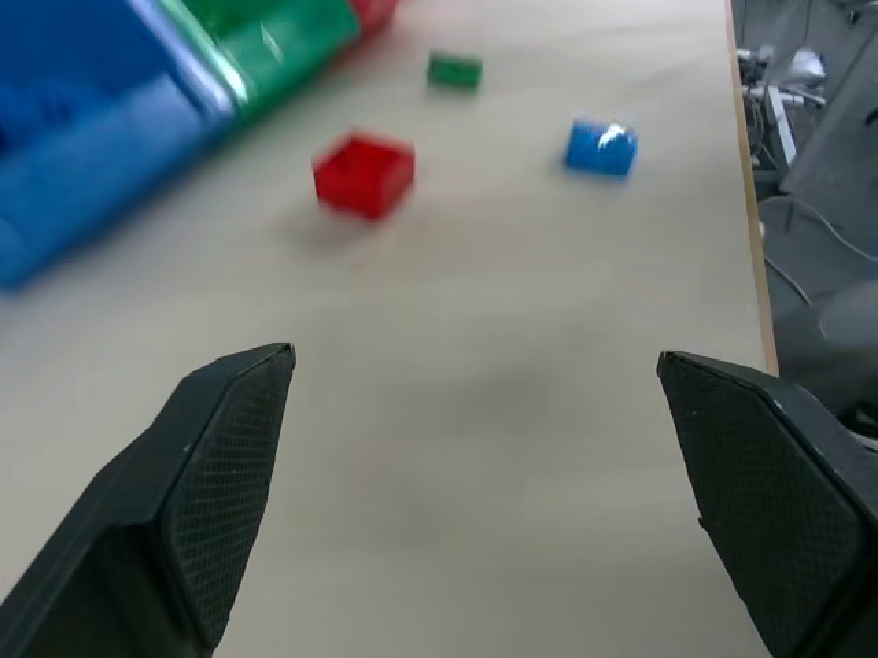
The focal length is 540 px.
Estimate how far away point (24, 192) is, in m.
0.164
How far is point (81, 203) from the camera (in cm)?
17.5
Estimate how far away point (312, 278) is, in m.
0.199
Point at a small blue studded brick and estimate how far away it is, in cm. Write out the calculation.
Pixel: (600, 148)
Endpoints: (568, 143), (636, 153)
Apparent span = √((636 - 568)² + (153 - 143)²) = 69 px
Physical span ≈ 3.1 cm
Distance = focal length · physical span / apparent span = 540 · 3.1 / 69 = 24.3 cm
